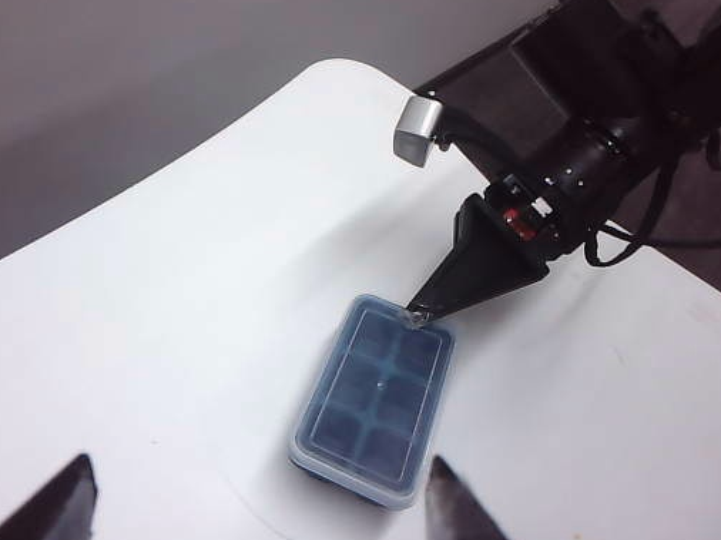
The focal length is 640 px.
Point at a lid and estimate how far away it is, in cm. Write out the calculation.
Position in the image: (376, 389)
Edge pixels: (319, 374), (433, 424)
Span in pixels = √((433 - 319)² + (424 - 374)²) = 124 px
True span ≈ 6.5 cm
Distance = focal length · true span / span in pixels = 640 · 6.5 / 124 = 33.5 cm
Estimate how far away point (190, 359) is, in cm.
37.0
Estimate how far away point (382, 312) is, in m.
0.382
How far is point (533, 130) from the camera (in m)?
1.675
